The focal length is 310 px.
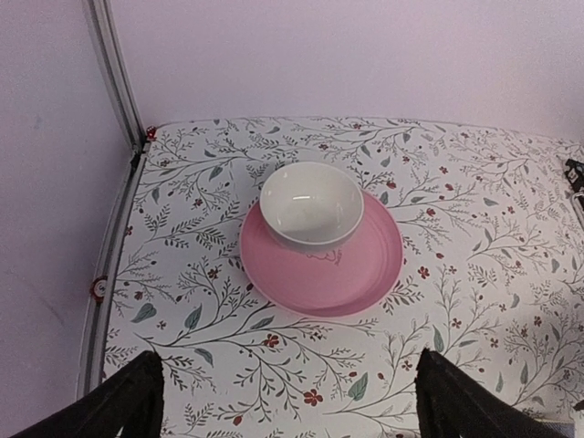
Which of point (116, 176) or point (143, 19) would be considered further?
point (116, 176)

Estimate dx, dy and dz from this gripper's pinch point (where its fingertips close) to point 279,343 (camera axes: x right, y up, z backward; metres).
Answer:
(-0.010, -0.086, -0.221)

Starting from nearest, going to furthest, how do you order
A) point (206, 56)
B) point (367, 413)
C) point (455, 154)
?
1. point (367, 413)
2. point (206, 56)
3. point (455, 154)

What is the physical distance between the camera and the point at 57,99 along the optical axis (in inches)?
11.56

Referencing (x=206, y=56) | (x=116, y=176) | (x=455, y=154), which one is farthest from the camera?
(x=455, y=154)

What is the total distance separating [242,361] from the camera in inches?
11.81

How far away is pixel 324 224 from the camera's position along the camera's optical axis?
0.379 metres

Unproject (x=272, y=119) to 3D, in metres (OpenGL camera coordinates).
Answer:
(-0.030, 0.171, -0.542)

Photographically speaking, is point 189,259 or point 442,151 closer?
point 189,259

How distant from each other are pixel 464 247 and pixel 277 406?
32.3 centimetres

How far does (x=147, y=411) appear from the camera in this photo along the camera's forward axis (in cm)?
7.9

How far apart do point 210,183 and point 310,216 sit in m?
0.162

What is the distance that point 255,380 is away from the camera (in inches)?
11.36

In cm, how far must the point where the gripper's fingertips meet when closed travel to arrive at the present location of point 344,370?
24.0

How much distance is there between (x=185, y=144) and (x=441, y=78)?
0.475m

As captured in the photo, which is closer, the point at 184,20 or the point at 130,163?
the point at 184,20

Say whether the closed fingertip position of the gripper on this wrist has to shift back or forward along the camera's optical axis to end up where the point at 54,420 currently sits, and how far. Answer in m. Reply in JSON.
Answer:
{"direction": "back", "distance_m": 0.046}

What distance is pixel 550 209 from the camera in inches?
17.69

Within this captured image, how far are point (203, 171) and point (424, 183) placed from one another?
0.349 metres

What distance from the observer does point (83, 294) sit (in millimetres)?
358

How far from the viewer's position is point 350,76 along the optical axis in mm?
489

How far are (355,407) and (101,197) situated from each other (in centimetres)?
45.1

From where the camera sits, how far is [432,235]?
15.97 inches

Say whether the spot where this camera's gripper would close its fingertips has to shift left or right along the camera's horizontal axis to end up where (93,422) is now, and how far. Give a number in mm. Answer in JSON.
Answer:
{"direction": "left", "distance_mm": 47}

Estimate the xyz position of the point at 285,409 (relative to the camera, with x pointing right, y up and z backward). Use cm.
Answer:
(-0.4, -19.5, -27.2)

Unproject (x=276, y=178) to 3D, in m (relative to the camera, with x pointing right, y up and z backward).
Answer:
(-0.015, 0.044, -0.368)

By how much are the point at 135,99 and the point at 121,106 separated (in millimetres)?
29
